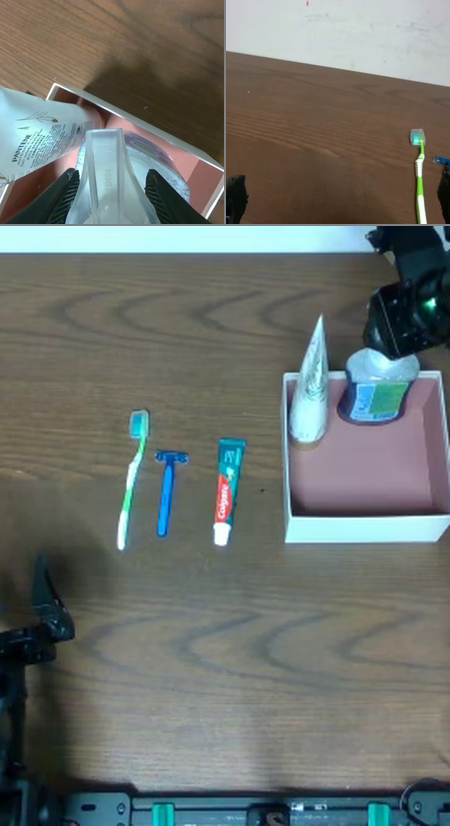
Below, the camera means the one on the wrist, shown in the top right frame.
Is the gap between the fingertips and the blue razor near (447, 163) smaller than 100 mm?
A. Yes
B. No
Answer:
B
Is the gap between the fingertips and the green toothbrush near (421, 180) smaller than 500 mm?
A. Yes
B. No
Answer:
A
